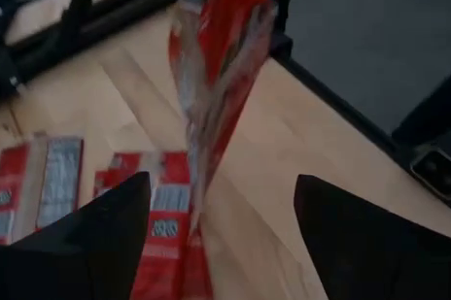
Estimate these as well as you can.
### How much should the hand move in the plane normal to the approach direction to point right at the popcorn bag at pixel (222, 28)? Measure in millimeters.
2 mm to the left and 52 mm up

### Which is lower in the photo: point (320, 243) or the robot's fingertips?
point (320, 243)

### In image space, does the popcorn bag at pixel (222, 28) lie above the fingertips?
yes

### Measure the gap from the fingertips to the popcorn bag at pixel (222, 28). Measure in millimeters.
61 mm

